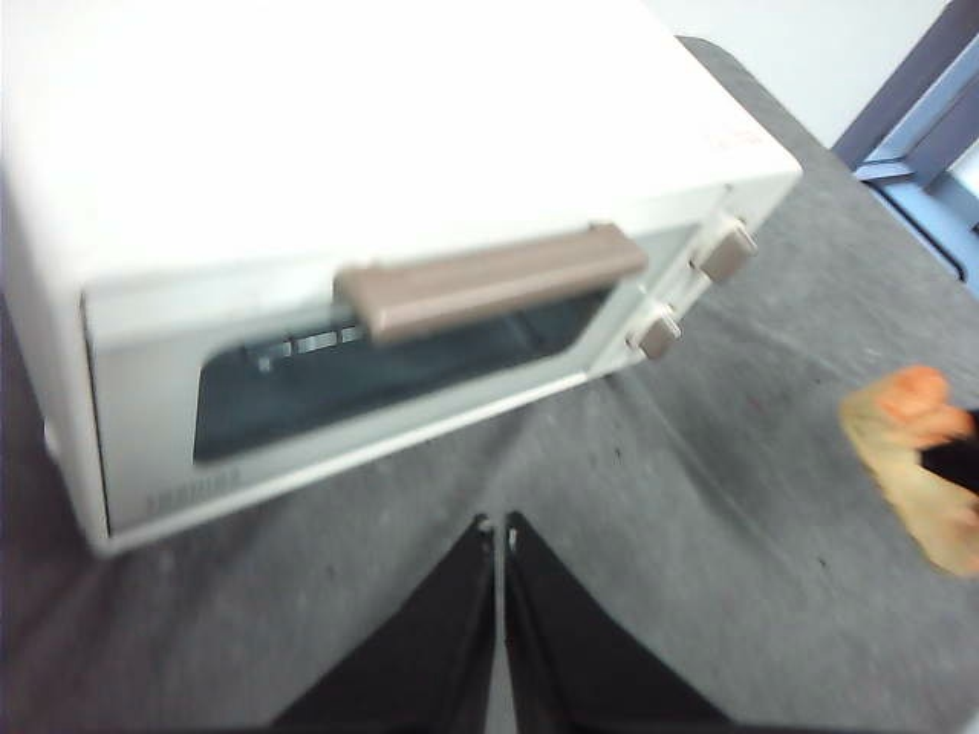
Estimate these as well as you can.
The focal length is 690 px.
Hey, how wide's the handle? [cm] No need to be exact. 3 centimetres
